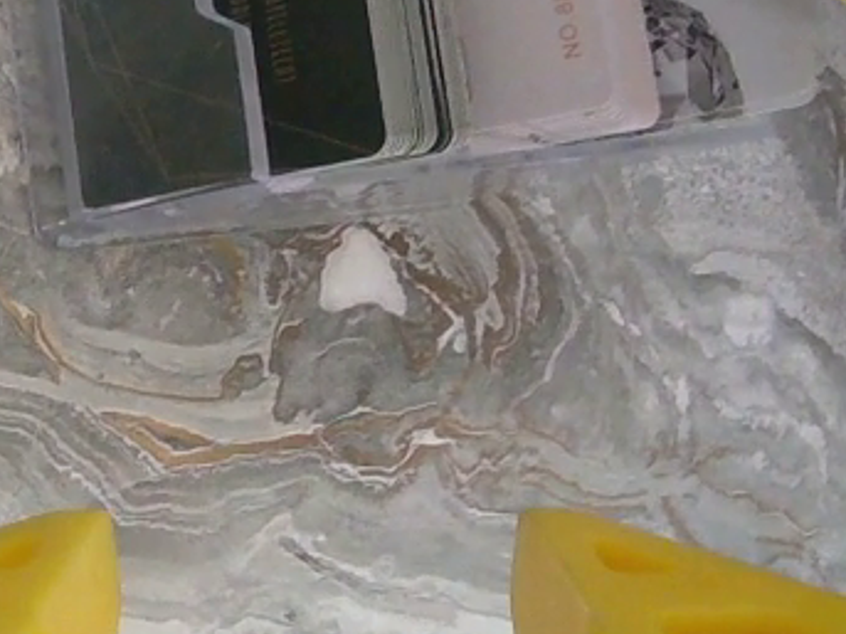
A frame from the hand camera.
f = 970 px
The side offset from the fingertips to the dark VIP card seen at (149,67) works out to 1 in left.
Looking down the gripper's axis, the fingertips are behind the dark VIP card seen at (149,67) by 3 in.
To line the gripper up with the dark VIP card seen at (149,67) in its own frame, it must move 1 in up.
